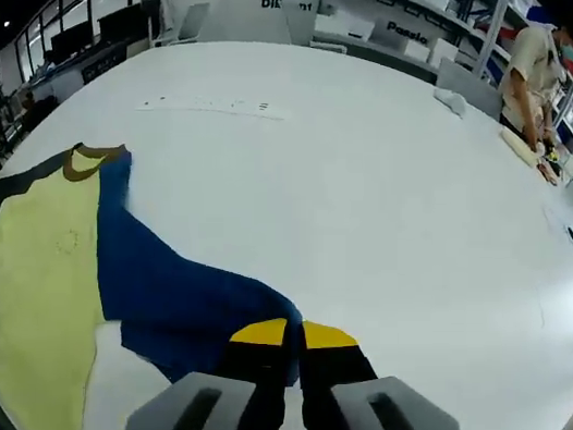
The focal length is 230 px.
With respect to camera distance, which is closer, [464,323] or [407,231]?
[464,323]

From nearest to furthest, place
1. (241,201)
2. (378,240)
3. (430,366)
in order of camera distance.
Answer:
(430,366)
(378,240)
(241,201)

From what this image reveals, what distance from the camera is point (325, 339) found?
8.6 cm

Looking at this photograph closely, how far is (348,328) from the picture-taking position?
0.418 ft

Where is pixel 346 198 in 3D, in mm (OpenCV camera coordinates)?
(56, -15, 208)

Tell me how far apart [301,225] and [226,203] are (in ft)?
0.272

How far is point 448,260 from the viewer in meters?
0.148

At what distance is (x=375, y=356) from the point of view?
0.111 meters

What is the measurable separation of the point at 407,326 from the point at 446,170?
0.653ft

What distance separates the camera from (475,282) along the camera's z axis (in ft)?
0.424

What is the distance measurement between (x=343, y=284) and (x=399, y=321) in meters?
0.047

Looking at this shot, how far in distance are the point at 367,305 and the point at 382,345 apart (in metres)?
0.030

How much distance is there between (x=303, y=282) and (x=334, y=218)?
0.215ft

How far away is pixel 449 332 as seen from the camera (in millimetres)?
110

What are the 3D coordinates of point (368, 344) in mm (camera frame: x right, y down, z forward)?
(50, 78, 117)

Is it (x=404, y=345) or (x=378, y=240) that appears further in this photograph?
(x=378, y=240)

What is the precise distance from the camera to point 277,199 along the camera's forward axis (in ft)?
0.718

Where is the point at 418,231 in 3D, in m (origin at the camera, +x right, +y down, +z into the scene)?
(0.112, 0.014, 0.172)

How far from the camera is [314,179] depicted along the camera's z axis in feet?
0.768

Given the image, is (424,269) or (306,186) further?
(306,186)

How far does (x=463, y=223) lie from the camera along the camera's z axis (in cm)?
17.0

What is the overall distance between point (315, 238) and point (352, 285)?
0.050 metres

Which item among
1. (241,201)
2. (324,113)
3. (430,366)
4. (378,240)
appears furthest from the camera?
(324,113)
